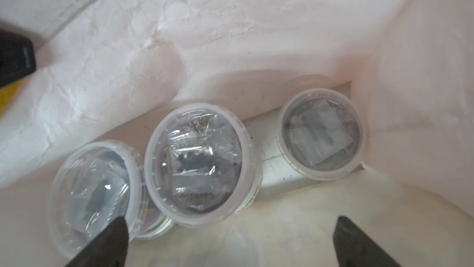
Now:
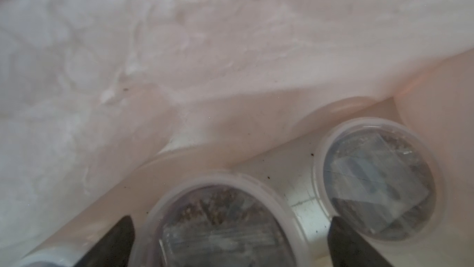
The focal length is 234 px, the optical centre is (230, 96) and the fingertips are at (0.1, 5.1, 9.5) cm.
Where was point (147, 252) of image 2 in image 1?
[157, 149]
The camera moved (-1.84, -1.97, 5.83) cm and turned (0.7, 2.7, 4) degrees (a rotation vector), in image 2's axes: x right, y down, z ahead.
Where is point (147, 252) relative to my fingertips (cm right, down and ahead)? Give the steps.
In image 1: (157, 149)
Lens distortion: small
Without the rotation = (157, 149) rotated by (-0.7, -2.7, -4) degrees = (149, 158)
Shift in y = 158 - 252 = -94 px
Pixels from centre = 158 - 96 = 62 px
Depth = (focal length · move down - pixels from centre · move ahead) / shift = (234 · (-1.97) - 62 · 5.83) / (-94) = (-460.98 - 361.46) / (-94) = -822.44 / (-94) = 8.7 cm
Right of the camera ≈ -3.1 cm
Down from the camera ≈ 5.4 cm
Offset = (right, down, depth) - fingertips = (-3.1, 5.4, 8.7) - (0.1, 5.1, 9.5) = (-3.2, 0.3, -0.8) cm
If I closed now, would that point be between the fingertips? maybe
